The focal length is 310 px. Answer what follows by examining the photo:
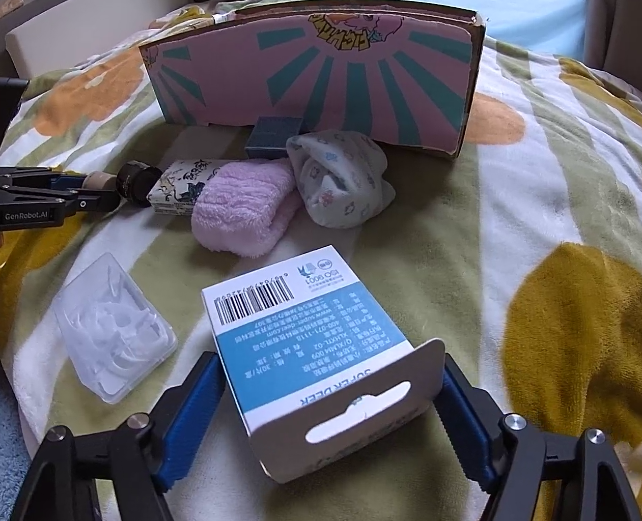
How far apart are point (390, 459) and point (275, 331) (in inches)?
2.58

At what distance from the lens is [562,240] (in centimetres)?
14.1

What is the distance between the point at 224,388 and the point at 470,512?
109 mm

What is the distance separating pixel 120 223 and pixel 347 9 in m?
0.229

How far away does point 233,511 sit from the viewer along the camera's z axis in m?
0.086

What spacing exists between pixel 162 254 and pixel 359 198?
0.130m

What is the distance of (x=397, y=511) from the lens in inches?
3.28

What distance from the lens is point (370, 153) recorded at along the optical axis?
18.9 cm

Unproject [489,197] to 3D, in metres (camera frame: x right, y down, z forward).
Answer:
(0.112, -0.043, 0.183)

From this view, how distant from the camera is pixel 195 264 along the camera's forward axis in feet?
0.590

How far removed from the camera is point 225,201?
172 millimetres

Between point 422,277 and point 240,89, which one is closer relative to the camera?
point 422,277

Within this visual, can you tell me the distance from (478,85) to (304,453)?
1.334ft

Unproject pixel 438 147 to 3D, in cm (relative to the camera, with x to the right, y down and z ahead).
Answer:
(8.0, -7.8, 19.4)

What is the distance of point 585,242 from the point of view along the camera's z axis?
135 mm

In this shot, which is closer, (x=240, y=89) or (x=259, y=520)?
(x=259, y=520)

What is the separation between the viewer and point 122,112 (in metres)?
0.363

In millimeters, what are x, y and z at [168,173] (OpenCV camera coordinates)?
(-117, -68, 215)

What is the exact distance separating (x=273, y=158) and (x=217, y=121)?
105mm

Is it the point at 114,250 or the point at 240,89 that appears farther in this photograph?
the point at 240,89

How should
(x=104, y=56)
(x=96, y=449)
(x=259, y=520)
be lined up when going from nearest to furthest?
1. (x=96, y=449)
2. (x=259, y=520)
3. (x=104, y=56)

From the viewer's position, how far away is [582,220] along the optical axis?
0.479 ft

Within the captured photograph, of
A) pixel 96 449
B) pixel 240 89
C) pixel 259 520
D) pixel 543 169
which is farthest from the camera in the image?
pixel 240 89
